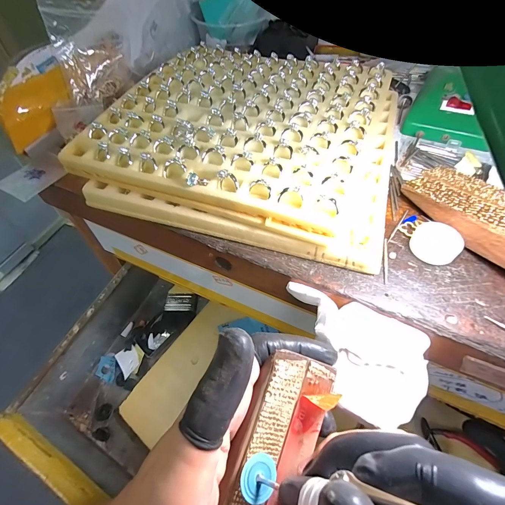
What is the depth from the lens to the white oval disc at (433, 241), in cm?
22.1
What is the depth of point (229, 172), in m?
0.280
